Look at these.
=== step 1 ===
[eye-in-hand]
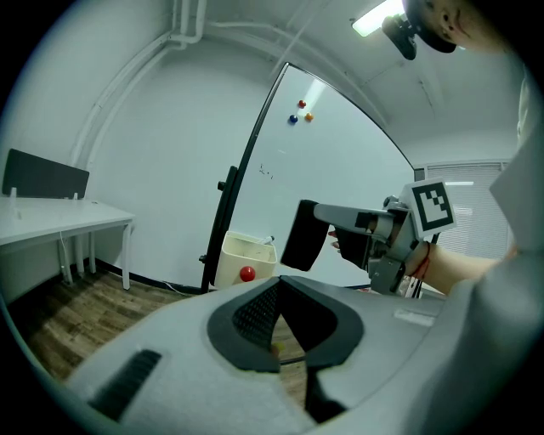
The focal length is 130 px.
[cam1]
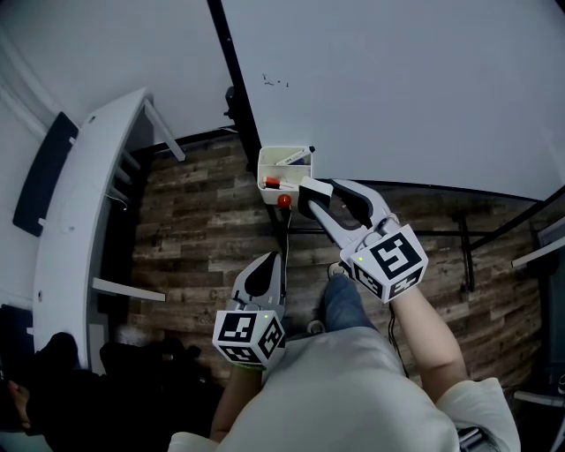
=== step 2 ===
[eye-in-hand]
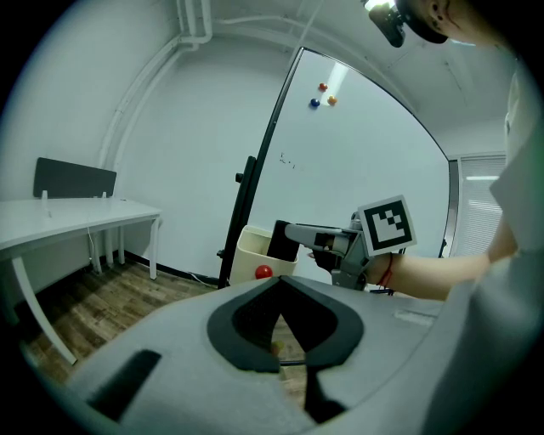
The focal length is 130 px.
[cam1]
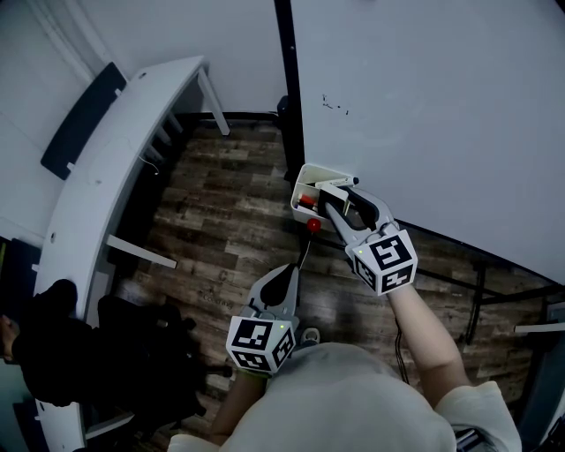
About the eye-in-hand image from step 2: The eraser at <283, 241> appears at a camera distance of 237 millimeters.
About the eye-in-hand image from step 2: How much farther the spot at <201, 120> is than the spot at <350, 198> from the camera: 651 millimeters.
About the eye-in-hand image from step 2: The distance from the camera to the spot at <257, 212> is 317 millimeters.
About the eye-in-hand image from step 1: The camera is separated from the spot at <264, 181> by 352 millimeters.
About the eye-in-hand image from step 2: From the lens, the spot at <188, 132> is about 989 millimeters away.
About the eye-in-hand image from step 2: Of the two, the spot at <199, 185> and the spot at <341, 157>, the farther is the spot at <199, 185>.
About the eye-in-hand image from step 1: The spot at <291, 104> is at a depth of 365 millimeters.
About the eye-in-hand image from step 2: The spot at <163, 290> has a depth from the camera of 933 millimeters.
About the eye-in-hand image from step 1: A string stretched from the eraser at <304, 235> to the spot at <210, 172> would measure 1133 millimeters.
